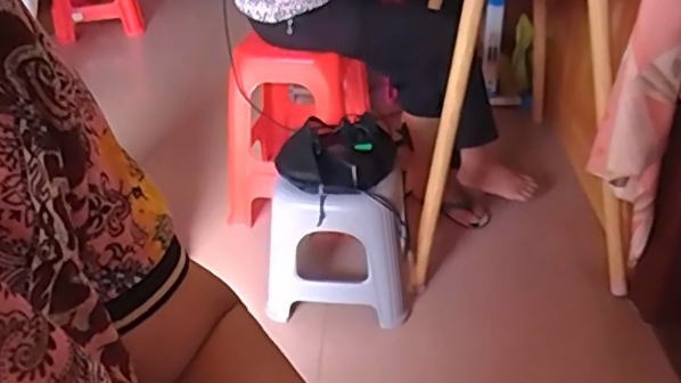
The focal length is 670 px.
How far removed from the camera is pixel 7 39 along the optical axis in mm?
225

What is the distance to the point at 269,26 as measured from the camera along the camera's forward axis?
61.61 inches

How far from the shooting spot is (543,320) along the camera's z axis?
1553 mm

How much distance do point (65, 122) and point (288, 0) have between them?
1.33 meters

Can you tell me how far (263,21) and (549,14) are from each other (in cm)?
107.0

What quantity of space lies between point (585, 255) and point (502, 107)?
0.85 m

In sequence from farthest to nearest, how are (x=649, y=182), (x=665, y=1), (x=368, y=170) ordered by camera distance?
(x=368, y=170) > (x=649, y=182) > (x=665, y=1)

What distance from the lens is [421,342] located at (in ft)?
5.29

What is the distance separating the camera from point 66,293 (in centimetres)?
23.1

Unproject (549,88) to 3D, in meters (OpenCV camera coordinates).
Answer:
(0.694, -0.342, 2.231)

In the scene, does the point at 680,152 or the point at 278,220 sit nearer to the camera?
the point at 680,152

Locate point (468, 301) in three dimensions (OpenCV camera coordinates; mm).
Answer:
(316, 271, 1658)

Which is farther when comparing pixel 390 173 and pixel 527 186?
pixel 527 186

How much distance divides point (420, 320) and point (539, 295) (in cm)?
29.0

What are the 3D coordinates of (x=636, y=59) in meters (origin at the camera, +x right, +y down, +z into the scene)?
(0.511, -0.228, 1.162)

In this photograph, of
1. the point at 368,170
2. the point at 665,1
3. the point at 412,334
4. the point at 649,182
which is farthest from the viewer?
the point at 412,334

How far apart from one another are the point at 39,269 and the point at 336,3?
138.0cm

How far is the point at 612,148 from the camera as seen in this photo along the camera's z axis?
4.075 ft

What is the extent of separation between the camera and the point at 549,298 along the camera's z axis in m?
1.59

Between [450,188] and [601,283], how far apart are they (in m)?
0.47

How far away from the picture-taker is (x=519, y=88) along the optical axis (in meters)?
2.34

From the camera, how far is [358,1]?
59.24 inches
